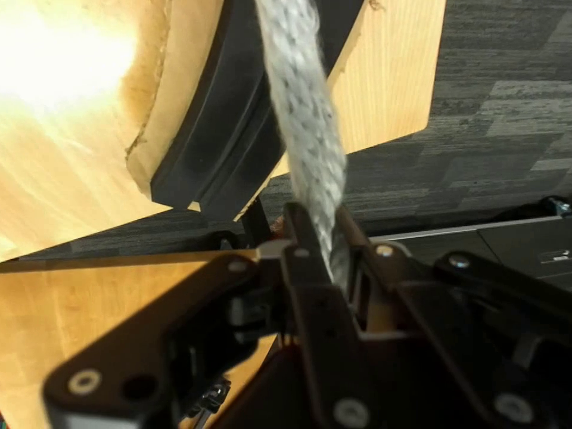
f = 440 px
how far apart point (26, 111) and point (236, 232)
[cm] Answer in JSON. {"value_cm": 146.4}
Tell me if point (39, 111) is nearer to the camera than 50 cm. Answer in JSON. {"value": true}
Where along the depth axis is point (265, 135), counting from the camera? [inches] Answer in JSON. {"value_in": 10.4}
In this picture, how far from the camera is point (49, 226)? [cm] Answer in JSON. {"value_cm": 36.1}
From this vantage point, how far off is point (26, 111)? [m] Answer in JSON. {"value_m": 0.281}
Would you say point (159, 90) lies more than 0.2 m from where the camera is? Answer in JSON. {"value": true}
